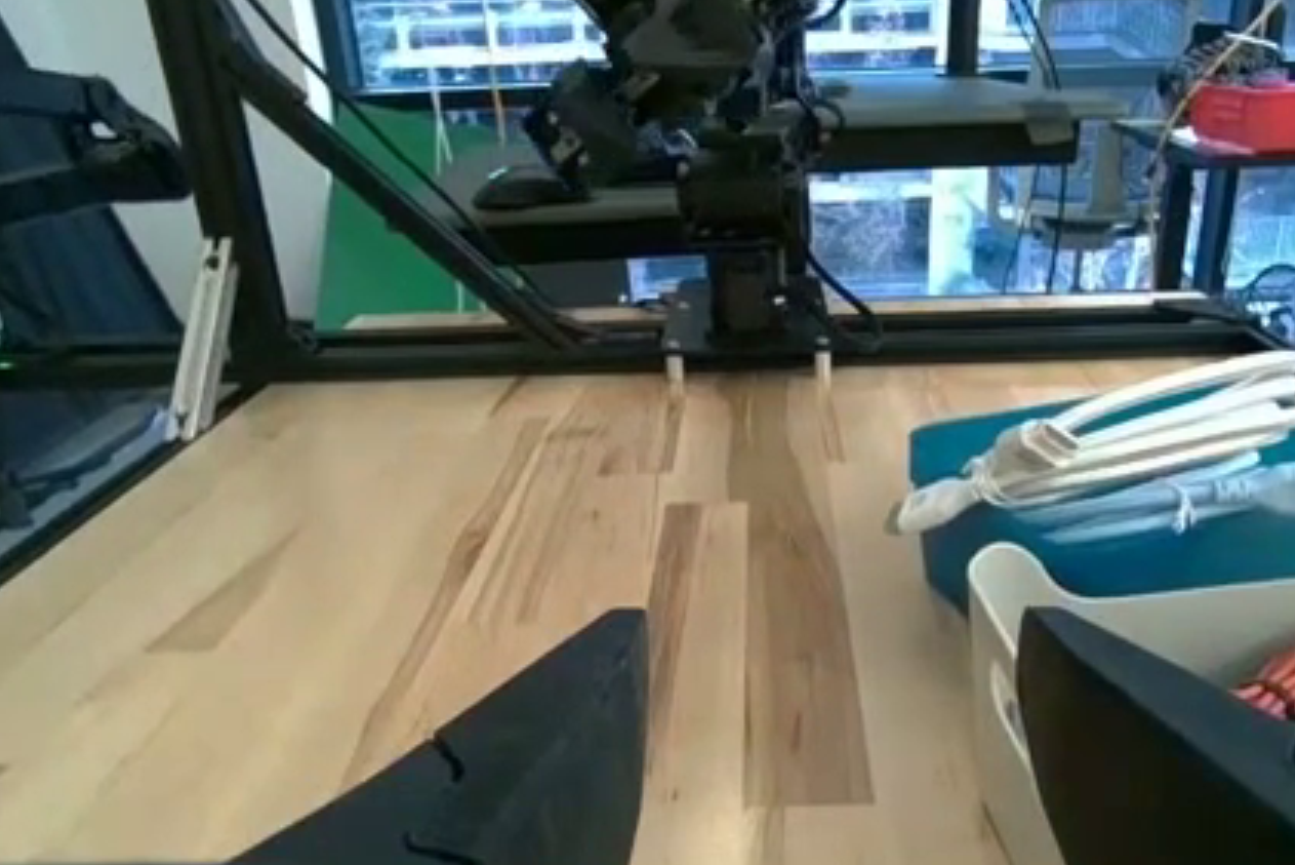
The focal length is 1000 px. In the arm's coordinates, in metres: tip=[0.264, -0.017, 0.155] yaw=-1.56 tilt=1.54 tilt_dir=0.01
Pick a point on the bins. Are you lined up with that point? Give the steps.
Bins: at (1062, 795)
Going straight down, the gripper lands: below the image
Offset right in the image ~ 0.018 m
Offset up in the image ~ -0.018 m, ignoring height (the point only appears above the landing spot because of the viewpoint)
Image right, in the arm's axes = (cos(yaw), sin(yaw)) = (cos(-1.56), sin(-1.56)) = (0.011, -1.000)
Image up, in the arm's axes = (-sin(yaw), cos(yaw)) = (1.000, 0.011)
Move = offset right * image right + offset up * image up = 0.018 * (0.011, -1.000) + (-0.018) * (1.000, 0.011) = (-0.018, -0.018) m
Target = tip + move = (0.264, -0.017) + (-0.018, -0.018) = (0.246, -0.035) m
Length of the move = sqrt((-0.018)**2 + (-0.018)**2) = 0.025 m
Lined up (within 0.02 m)? 0.025 >= 0.02, so no
